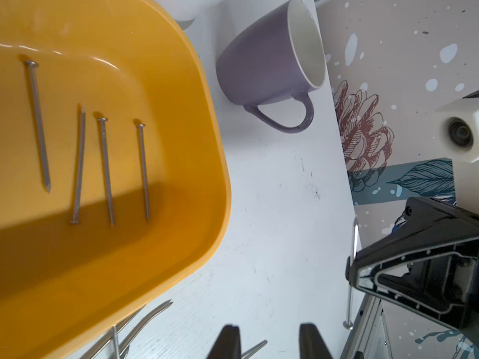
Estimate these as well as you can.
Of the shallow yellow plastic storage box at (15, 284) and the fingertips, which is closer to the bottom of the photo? the fingertips
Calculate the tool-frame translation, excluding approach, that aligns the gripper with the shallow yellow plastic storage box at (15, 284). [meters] left: 0.141m, then down: 0.024m
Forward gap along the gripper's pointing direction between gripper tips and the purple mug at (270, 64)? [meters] roughly 0.212m
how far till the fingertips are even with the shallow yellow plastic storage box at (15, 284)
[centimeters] roughly 4.5cm
